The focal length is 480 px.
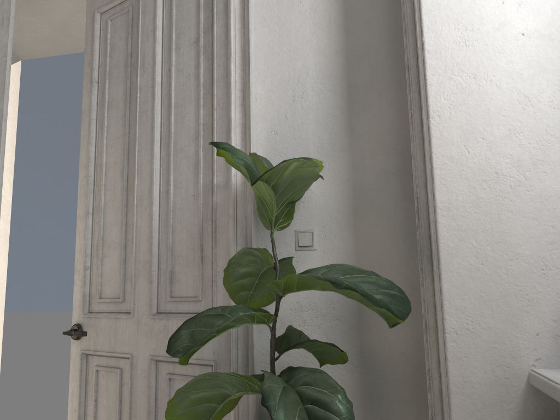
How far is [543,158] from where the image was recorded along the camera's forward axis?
1.34 m

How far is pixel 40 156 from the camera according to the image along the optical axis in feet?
131

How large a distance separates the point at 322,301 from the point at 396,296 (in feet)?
1.59

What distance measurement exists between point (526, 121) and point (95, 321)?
1975 millimetres

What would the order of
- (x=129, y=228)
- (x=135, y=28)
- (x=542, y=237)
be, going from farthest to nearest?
(x=135, y=28) → (x=129, y=228) → (x=542, y=237)

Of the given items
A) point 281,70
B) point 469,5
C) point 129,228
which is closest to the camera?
point 469,5

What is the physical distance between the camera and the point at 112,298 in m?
2.28

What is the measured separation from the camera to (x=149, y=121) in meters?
2.24

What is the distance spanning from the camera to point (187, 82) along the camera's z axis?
216 cm

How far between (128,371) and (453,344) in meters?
1.46

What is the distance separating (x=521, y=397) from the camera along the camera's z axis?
1257mm

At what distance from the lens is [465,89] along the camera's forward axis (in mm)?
1407

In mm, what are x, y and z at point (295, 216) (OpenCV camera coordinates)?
(59, 10, 1827)

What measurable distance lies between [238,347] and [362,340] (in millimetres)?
454

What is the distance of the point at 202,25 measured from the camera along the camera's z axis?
2.14 meters

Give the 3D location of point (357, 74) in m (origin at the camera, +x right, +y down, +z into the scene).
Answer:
(0.30, -0.54, 1.86)

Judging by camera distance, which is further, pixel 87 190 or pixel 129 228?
pixel 87 190

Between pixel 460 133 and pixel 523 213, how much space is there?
11.0 inches

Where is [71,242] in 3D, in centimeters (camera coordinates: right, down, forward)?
(-1787, 243, 4164)

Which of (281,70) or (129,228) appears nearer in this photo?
(281,70)

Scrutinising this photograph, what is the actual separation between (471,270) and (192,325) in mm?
780

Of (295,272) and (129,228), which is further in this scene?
(129,228)

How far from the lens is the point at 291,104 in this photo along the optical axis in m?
1.90
